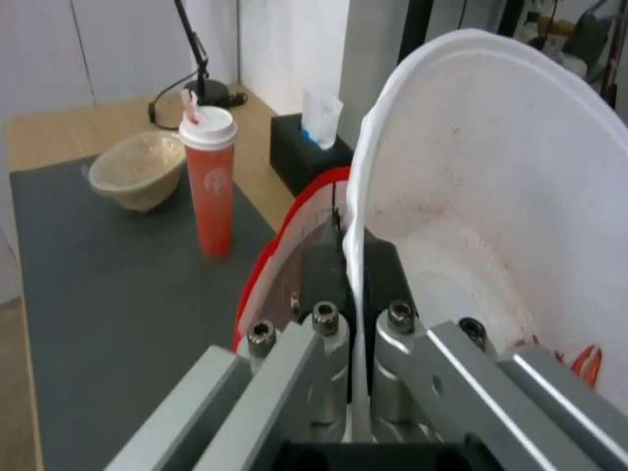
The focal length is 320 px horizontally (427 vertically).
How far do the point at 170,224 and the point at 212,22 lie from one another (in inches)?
31.63

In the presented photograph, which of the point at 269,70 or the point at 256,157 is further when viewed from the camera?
the point at 269,70

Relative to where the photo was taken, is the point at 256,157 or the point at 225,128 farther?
the point at 256,157

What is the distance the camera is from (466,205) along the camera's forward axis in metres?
0.204

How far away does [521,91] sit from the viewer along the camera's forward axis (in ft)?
0.574

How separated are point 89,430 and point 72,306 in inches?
6.74

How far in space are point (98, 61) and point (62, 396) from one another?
1181 mm

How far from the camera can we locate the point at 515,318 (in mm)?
198

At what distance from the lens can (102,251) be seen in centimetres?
56.2

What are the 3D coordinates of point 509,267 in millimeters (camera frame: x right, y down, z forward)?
(126, 16, 205)

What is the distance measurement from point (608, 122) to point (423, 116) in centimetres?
9.7

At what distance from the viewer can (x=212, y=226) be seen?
554 millimetres

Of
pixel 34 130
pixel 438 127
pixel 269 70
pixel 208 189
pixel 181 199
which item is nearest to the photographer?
pixel 438 127

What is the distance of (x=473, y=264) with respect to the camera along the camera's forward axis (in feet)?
0.664

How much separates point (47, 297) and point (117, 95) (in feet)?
3.410

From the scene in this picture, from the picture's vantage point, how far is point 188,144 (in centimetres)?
47.7

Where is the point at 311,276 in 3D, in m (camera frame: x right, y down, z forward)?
(-0.001, 0.010, 0.106)

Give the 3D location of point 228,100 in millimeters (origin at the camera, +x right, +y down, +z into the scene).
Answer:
(-278, -326, 1021)

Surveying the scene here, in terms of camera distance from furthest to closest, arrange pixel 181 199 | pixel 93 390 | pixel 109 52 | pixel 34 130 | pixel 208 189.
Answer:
pixel 109 52
pixel 34 130
pixel 181 199
pixel 208 189
pixel 93 390

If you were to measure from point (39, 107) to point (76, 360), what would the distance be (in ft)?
3.696

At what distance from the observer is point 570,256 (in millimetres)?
188

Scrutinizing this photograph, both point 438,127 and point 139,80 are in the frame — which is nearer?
point 438,127

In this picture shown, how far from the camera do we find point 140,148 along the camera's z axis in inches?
27.21
